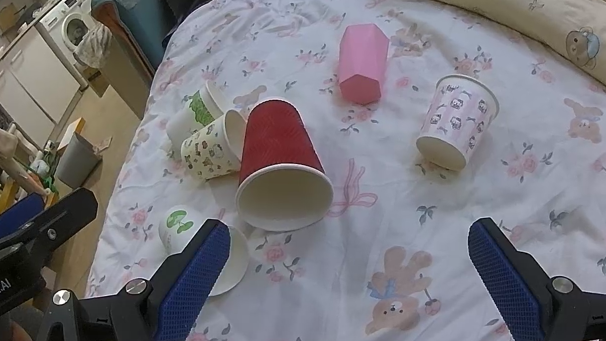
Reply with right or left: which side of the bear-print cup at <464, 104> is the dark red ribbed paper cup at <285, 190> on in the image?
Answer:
left
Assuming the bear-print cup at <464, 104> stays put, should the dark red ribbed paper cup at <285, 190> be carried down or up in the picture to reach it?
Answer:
up
